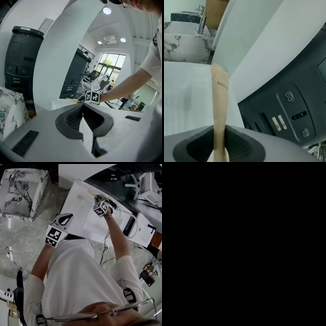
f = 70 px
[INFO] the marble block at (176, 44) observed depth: 9.9in
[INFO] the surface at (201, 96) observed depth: 5.8in
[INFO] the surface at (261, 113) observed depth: 18.0in
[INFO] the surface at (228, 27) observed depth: 9.5in
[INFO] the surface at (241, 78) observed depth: 10.2in
